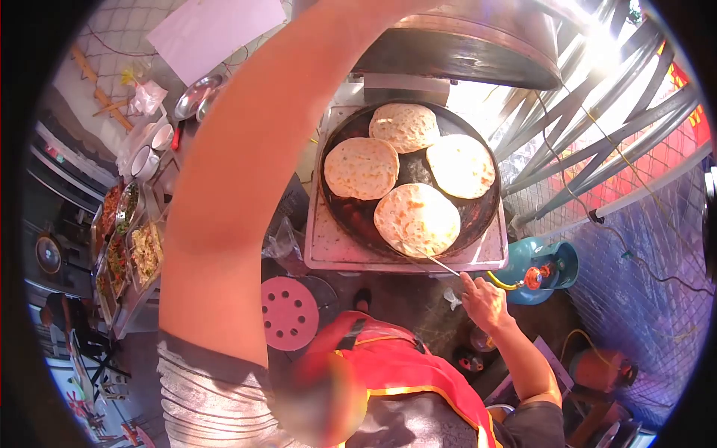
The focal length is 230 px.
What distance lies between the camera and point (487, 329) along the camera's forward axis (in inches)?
14.43

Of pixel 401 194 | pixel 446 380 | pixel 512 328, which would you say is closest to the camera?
pixel 446 380

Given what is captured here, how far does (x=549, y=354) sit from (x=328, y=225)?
121.0 centimetres

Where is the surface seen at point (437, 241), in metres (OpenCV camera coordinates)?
(0.174, 0.039, 0.606)

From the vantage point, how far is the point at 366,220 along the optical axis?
0.640 metres

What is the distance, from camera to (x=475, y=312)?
1.281ft

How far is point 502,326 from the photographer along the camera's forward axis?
35.0 centimetres

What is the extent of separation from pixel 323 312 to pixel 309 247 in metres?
0.712

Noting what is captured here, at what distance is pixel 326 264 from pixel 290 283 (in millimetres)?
334

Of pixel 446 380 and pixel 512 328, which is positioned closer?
pixel 446 380

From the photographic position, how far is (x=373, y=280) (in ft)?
4.163

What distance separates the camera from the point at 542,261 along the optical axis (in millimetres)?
774

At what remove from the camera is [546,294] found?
0.835 m

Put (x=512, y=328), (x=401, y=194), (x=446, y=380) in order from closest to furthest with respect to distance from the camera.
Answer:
(x=446, y=380) → (x=512, y=328) → (x=401, y=194)

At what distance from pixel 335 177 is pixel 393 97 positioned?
39.9 cm

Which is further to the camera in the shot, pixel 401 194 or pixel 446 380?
pixel 401 194

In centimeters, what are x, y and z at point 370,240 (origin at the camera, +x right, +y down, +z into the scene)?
(-0.7, 3.7, 61.5)

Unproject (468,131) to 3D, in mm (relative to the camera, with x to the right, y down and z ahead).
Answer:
(336, -337, 707)

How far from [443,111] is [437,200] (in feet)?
1.192

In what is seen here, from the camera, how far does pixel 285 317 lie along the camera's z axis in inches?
32.55

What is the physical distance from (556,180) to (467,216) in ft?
2.310

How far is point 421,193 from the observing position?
2.171 ft
